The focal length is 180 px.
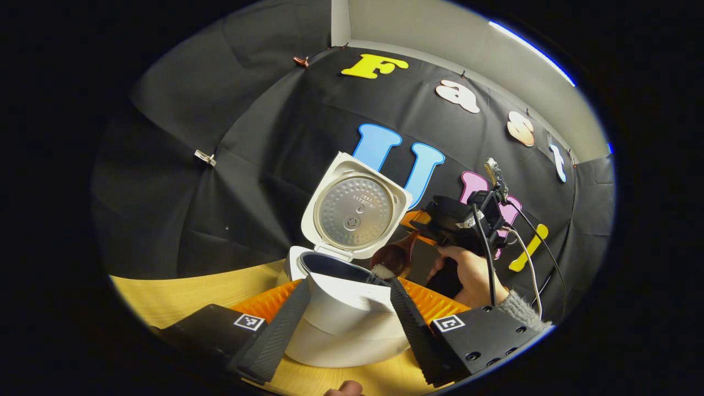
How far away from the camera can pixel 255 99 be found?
1.770 feet

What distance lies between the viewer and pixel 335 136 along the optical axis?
24.22 inches

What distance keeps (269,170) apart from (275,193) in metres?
0.113

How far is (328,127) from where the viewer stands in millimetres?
622

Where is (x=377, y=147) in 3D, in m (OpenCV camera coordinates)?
(0.088, -0.225, 0.592)

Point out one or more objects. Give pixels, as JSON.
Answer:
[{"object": "white rice cooker", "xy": [341, 324]}, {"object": "wooden spoon", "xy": [394, 258]}]

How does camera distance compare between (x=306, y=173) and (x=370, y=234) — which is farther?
(x=306, y=173)

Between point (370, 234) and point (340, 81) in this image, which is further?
point (340, 81)

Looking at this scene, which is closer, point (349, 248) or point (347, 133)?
point (349, 248)

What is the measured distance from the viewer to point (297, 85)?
64.6 centimetres

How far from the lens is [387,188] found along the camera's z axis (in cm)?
42.2

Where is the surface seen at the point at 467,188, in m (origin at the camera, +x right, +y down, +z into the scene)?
(0.417, -0.058, 0.542)

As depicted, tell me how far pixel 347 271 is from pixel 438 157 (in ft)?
1.719

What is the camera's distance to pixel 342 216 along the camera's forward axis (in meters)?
0.415

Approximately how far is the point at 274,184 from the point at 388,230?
0.462 metres

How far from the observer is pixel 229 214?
567 millimetres

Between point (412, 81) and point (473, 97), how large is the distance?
1.086ft

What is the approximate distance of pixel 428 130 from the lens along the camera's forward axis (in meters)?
0.580
